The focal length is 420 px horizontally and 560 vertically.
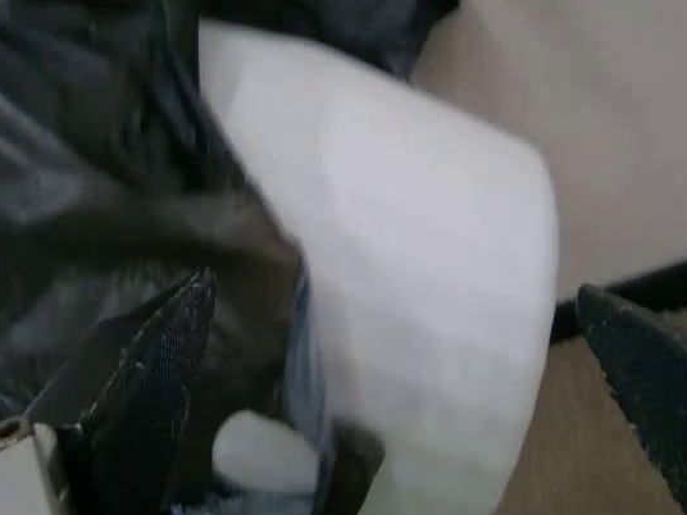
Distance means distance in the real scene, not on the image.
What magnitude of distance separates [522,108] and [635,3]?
0.369 ft

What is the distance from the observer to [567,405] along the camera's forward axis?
536 mm

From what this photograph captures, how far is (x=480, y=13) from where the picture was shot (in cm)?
41.2

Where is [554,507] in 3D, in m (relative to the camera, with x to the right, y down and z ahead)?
(0.252, 0.224, 0.484)

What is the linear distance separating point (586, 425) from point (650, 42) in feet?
1.075

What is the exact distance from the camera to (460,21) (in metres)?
0.423

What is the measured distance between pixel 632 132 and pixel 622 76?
0.160ft

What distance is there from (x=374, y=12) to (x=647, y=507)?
457 mm

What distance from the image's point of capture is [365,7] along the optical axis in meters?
0.366

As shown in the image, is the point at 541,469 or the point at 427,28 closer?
the point at 427,28

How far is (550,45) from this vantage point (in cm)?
40.5

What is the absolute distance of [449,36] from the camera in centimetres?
43.4

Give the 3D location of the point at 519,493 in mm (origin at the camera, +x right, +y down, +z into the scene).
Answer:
(227, 228, 523)

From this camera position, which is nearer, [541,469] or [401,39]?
[401,39]

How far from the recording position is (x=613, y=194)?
1.513 ft

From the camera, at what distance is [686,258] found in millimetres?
471

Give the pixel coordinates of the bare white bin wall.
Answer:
[409,250]
